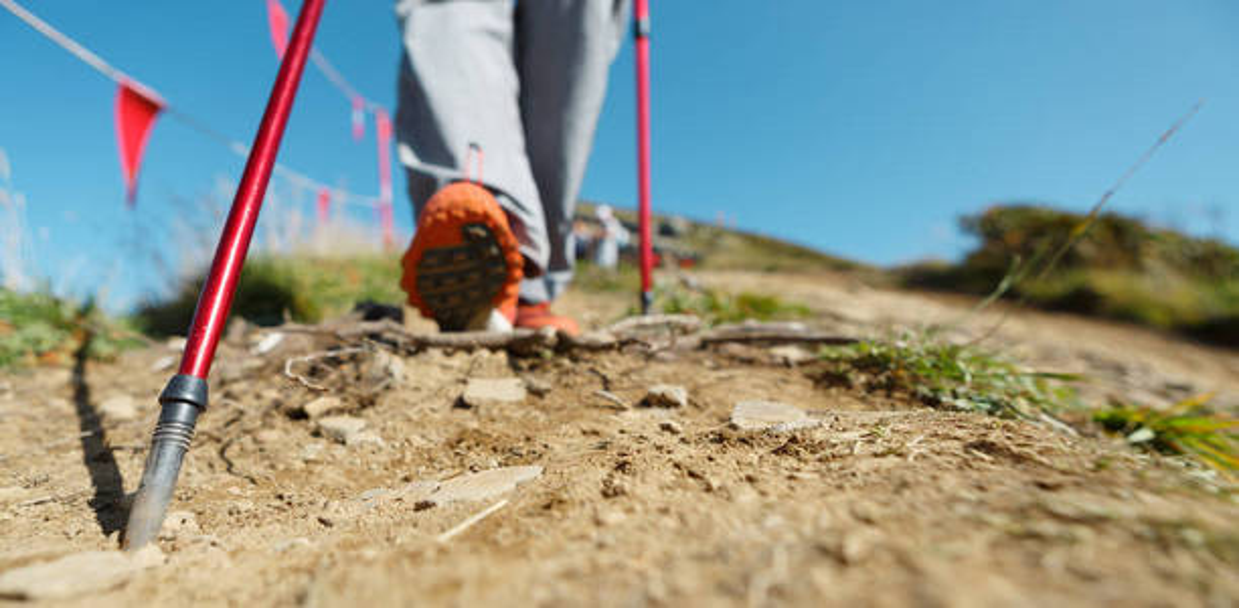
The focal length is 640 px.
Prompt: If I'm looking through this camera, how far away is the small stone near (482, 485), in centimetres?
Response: Roughly 32.8 centimetres from the viewpoint.

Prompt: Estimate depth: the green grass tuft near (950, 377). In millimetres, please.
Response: It's 503 millimetres away.

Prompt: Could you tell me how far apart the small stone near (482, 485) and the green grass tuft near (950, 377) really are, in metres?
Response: Somewhere around 0.374 metres.

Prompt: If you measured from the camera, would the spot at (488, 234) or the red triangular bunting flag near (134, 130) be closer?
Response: The nearer one is the spot at (488, 234).

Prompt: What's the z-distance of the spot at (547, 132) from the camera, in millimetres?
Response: It's 649 millimetres away.

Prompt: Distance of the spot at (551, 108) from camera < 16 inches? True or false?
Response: false

